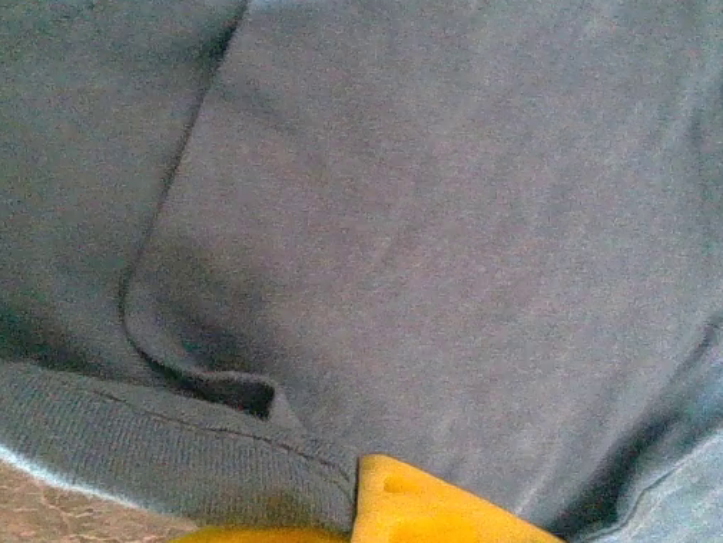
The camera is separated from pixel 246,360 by 14.1 centimeters.
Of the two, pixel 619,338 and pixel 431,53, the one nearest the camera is pixel 431,53.
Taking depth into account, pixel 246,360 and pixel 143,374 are 2.5 centimeters apart.
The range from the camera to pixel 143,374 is 13.4 centimeters.
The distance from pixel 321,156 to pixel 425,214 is 3.0 centimeters.
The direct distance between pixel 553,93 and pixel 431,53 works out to 3.5 centimeters.
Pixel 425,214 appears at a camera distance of 14.4 centimeters.
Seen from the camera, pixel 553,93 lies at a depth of 14.5 centimeters.
